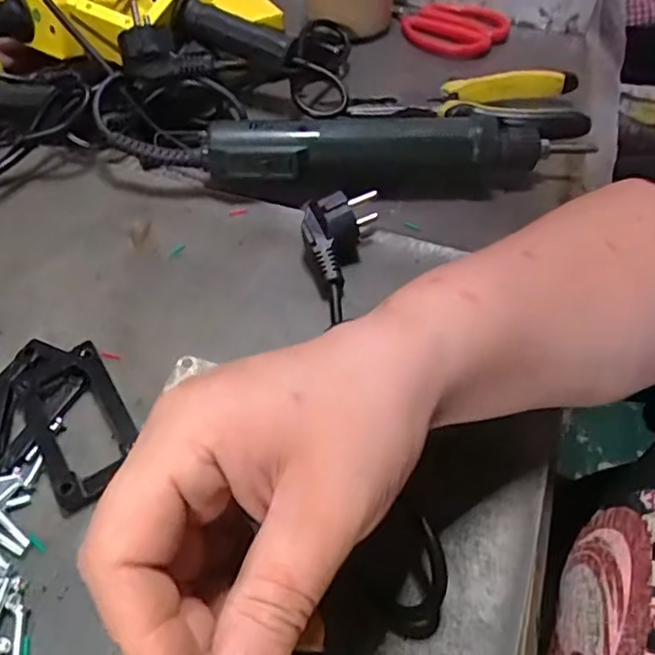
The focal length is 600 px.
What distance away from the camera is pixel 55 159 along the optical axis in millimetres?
424

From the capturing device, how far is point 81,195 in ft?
1.303

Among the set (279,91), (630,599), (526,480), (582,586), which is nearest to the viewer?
(630,599)

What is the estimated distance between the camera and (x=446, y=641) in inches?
8.86

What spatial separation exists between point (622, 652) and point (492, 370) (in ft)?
0.344

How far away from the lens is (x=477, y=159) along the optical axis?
0.392 meters

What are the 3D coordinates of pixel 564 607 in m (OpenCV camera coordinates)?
(0.096, 0.113, 0.242)

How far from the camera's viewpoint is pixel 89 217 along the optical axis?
379 mm

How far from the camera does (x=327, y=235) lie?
0.341 m

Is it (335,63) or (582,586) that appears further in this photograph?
(335,63)

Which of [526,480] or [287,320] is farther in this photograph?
[287,320]

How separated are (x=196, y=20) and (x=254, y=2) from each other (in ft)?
0.310

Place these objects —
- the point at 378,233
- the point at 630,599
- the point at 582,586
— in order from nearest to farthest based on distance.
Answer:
the point at 630,599 < the point at 582,586 < the point at 378,233

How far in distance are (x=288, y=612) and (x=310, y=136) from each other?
303 millimetres

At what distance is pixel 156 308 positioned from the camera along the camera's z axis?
0.327 meters

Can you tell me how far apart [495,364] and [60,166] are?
350 millimetres

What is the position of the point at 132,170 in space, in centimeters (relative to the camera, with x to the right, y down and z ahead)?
(-13.3, -10.7, 41.2)

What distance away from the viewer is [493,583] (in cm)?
23.9

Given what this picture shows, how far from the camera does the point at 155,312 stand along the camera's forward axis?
1.065 ft

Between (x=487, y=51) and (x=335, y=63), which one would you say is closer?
(x=335, y=63)

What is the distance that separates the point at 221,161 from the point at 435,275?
0.210 m

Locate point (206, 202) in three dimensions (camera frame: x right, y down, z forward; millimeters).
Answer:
(-79, -82, 392)

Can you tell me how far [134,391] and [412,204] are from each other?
0.709 feet
